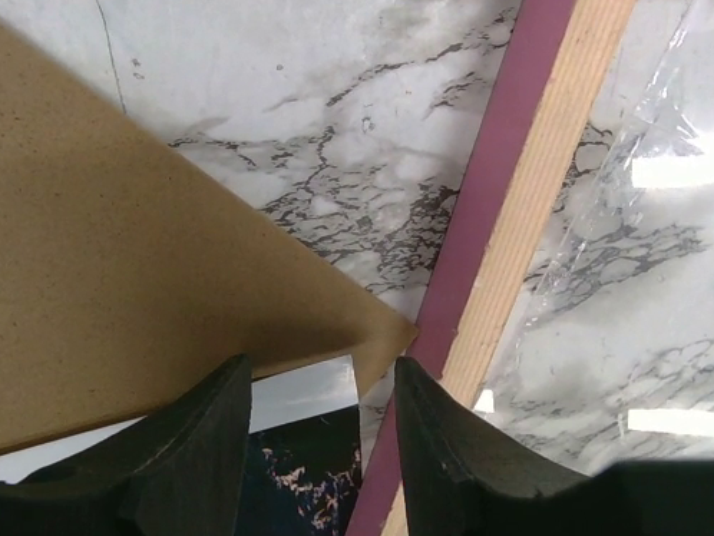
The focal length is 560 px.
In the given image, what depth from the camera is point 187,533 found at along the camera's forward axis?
0.285 ft

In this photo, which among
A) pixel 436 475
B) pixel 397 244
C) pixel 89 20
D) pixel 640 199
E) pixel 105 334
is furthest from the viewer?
pixel 640 199

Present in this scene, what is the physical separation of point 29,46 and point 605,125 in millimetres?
145

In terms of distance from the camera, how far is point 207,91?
124mm

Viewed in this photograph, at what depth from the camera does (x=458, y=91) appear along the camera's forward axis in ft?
0.47

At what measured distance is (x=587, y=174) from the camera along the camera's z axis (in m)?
0.17

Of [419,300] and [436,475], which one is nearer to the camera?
[436,475]

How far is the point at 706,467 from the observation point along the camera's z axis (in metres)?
0.03

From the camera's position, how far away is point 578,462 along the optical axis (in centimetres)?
22.5

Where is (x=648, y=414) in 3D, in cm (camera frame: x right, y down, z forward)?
(12.0, 6.0, 22.8)

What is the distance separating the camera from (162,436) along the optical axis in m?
0.09

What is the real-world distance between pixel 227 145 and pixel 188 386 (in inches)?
2.54

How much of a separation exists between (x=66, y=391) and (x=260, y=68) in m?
0.09

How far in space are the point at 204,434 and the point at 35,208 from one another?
2.53 inches

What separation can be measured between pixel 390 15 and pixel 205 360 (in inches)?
3.80

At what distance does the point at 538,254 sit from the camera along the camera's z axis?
17.4 centimetres

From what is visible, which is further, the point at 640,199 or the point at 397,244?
the point at 640,199

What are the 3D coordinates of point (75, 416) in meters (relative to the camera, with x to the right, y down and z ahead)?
(-0.073, 0.038, 0.141)

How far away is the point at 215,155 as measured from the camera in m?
0.13

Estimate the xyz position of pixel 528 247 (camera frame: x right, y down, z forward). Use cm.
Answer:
(4.4, -0.5, 14.5)

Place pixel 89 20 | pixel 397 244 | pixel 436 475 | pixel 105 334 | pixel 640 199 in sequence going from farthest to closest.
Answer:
1. pixel 640 199
2. pixel 397 244
3. pixel 105 334
4. pixel 89 20
5. pixel 436 475

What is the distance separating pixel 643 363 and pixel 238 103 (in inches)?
6.93

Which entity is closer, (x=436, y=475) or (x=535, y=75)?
(x=436, y=475)
